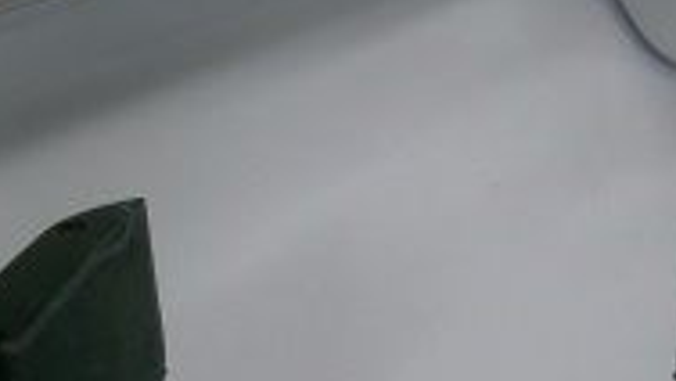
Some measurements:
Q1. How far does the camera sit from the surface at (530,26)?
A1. 27.2 centimetres.

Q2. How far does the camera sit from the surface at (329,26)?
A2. 25.0 centimetres.

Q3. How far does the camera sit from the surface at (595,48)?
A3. 27.4 centimetres.

